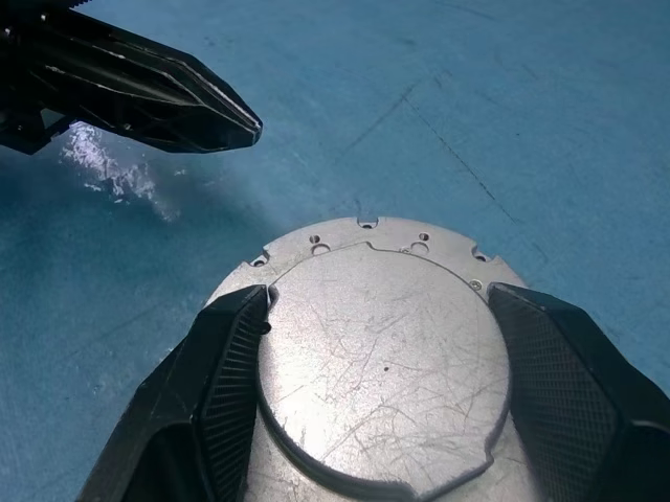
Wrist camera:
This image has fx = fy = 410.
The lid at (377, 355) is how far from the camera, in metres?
Roughly 0.090 m.
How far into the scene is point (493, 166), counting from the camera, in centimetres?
The camera is 18.7 cm from point (493, 166).
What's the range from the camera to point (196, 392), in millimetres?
It's 64 mm away.
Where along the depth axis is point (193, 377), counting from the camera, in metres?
It's roughly 0.067 m from the lens.
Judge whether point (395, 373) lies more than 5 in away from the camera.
no
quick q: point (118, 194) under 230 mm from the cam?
yes
